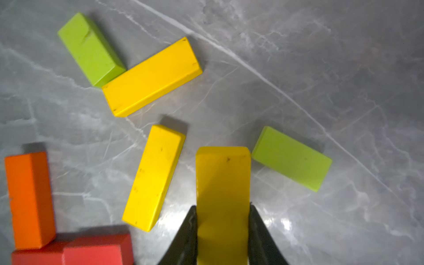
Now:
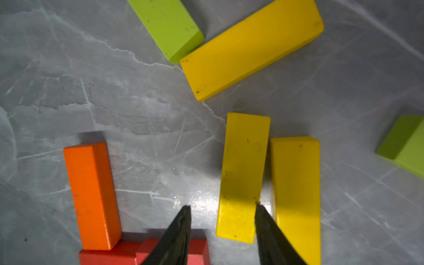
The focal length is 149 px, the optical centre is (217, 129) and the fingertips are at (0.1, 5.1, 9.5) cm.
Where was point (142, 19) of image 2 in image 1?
[75, 56]
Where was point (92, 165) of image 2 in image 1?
[29, 171]
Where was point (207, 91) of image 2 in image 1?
[121, 109]
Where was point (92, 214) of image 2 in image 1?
[26, 216]
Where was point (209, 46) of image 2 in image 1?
[122, 77]
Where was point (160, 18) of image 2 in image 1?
[88, 56]
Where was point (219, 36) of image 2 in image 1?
[130, 70]
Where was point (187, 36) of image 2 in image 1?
[107, 69]
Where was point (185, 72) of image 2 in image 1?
[105, 95]
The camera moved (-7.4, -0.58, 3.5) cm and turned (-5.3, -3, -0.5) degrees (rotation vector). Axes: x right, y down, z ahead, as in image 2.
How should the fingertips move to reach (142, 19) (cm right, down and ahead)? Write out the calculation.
Same point in image 1: (75, 56)
Lens distortion: small
Corrected for the turn = (75, 56) rotated by (5.3, 3, 0.5) degrees = (83, 41)
Shift in x = 83 - 142 = -59 px
Pixels from centre = 83 - 217 = -134 px
Depth = (focal length * move right - pixels from centre * move ahead) / shift = (149 * (-7.4) - (-134) * 3.5) / (-59) = (-1102.6 - (-469)) / (-59) = -633.6 / (-59) = 10.7 cm
Right of the camera ≈ -5.4 cm
Down from the camera ≈ -7.4 cm
From the fingertips = (right, down, depth) - fingertips = (-5.4, -7.4, 10.7) - (0.1, 5.1, 9.5) = (-5.5, -12.5, 1.2) cm
Between the fingers? no
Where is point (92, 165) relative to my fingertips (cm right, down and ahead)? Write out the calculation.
Same point in image 1: (29, 171)
Lens distortion: small
Corrected for the turn = (29, 171) rotated by (5.3, 3, 0.5) degrees = (51, 153)
Shift in x = 51 - 92 = -41 px
Pixels from centre = 51 - 217 = -166 px
Depth = (focal length * move right - pixels from centre * move ahead) / shift = (149 * (-7.4) - (-166) * 3.5) / (-41) = (-1102.6 - (-581)) / (-41) = -521.6 / (-41) = 12.7 cm
Right of the camera ≈ -10.7 cm
Down from the camera ≈ 2.9 cm
From the fingertips = (right, down, depth) - fingertips = (-10.7, 2.9, 12.7) - (0.1, 5.1, 9.5) = (-10.8, -2.2, 3.2) cm
Between the fingers? no
